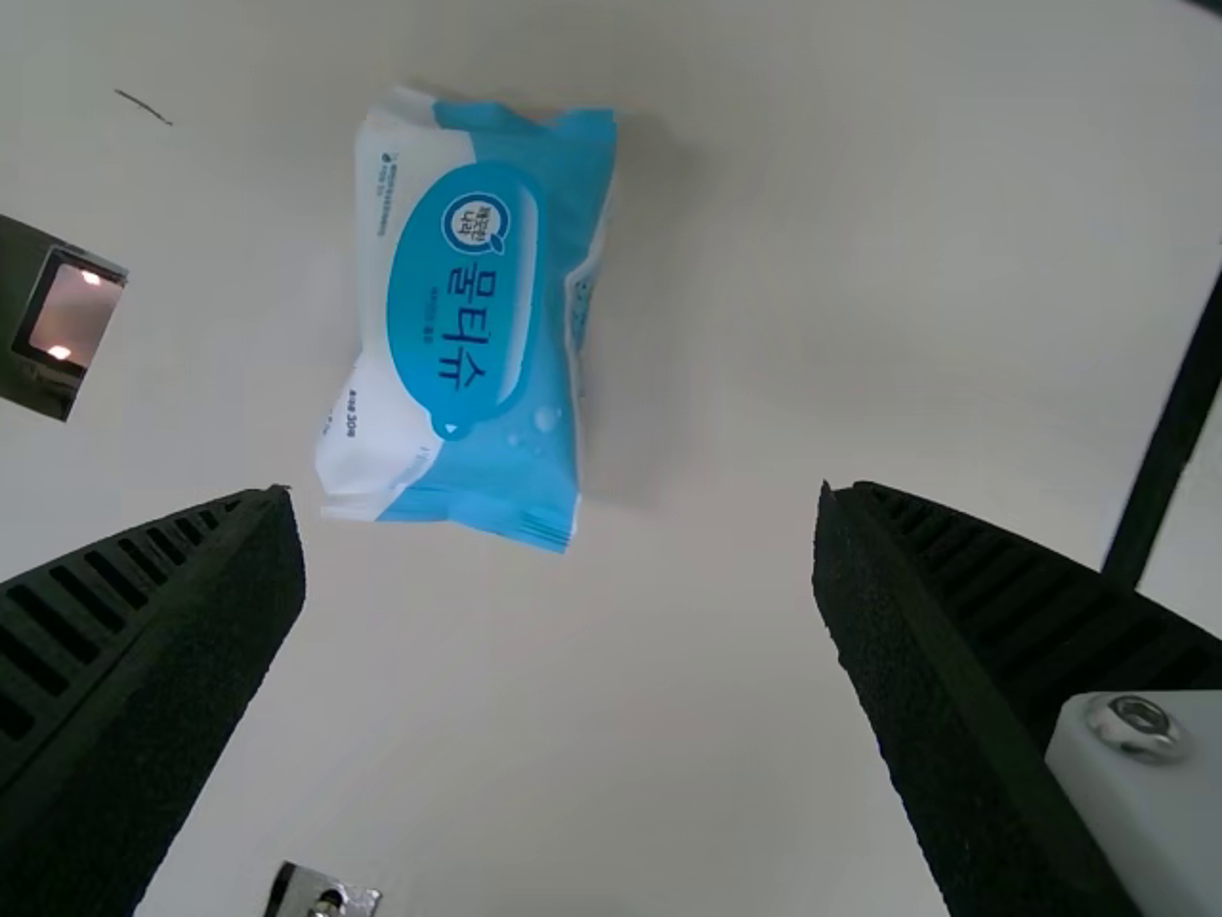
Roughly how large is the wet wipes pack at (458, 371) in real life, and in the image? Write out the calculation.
Real span ≈ 15.0 cm
Edge pixels: (443, 517), (486, 103)
Span in pixels = √((486 − 443)² + (517 − 103)²) = 416 px
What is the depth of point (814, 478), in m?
0.290
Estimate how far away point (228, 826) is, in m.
0.271
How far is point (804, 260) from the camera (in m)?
0.288
